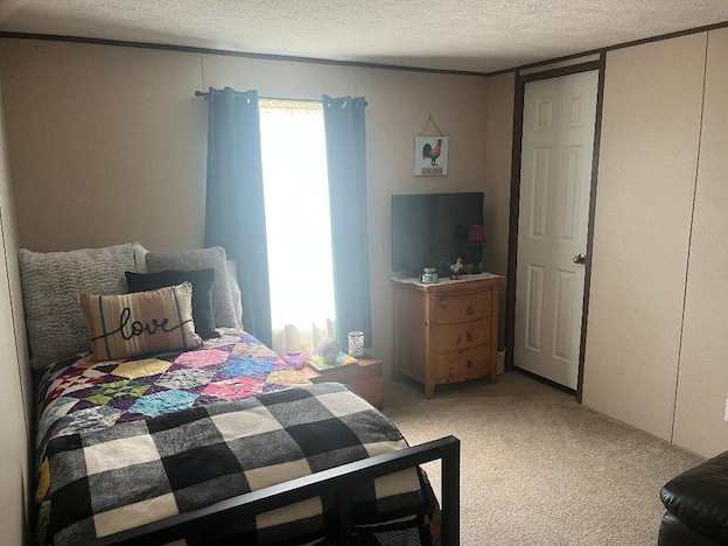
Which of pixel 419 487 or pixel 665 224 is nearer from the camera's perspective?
pixel 419 487

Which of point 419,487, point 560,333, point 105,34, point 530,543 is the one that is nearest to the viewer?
point 419,487

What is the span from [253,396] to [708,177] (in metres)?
2.48

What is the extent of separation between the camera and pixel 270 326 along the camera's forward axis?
11.4ft

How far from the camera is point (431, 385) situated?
3762mm

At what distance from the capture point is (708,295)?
9.43 ft

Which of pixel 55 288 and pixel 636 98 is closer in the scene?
pixel 55 288

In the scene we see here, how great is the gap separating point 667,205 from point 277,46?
233 cm

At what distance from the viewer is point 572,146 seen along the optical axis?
3.64m

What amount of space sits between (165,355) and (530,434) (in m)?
2.08

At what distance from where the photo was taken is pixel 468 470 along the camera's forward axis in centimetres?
286

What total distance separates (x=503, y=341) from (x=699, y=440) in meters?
1.58

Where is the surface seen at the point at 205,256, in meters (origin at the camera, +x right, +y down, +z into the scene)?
(-0.84, -0.09, 2.97)

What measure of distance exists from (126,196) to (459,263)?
218 centimetres

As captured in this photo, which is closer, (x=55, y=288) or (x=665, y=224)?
(x=55, y=288)

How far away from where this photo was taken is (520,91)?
12.9ft

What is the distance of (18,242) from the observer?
275cm

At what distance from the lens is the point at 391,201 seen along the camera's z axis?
390cm

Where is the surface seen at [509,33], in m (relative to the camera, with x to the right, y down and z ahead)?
(0.75, -1.24, 2.89)

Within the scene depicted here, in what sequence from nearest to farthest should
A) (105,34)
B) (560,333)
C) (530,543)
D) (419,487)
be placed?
(419,487)
(530,543)
(105,34)
(560,333)

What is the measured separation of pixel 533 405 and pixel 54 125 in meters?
3.26

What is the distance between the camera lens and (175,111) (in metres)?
3.17

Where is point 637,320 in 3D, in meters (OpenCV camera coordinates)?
(1.59, 0.27, 3.24)
